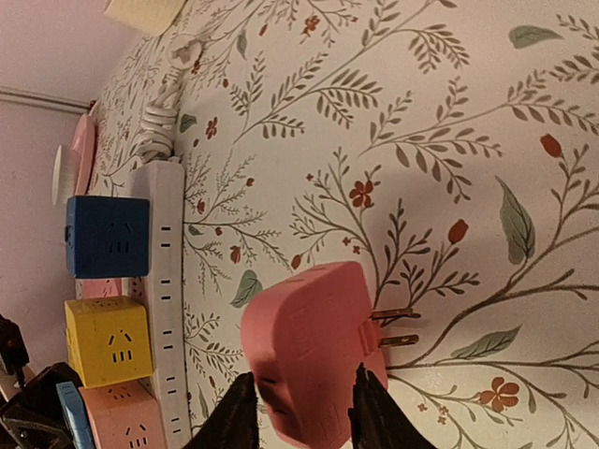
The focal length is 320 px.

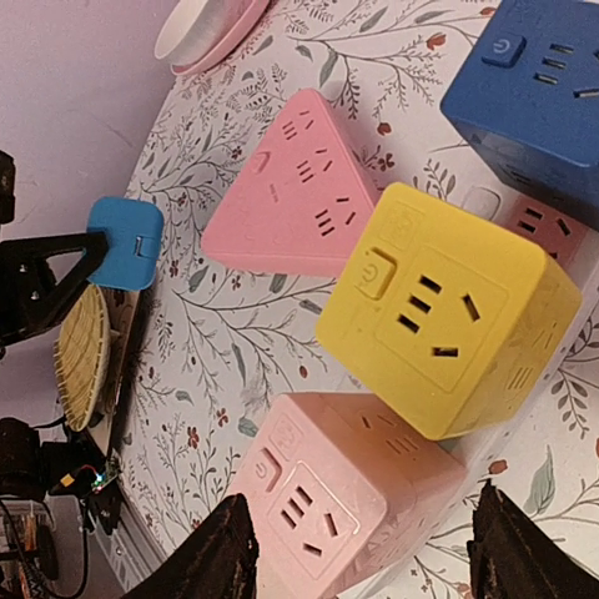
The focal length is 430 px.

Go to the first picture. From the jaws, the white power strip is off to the left as seen in the photo.
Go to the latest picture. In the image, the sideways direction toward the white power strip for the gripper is right.
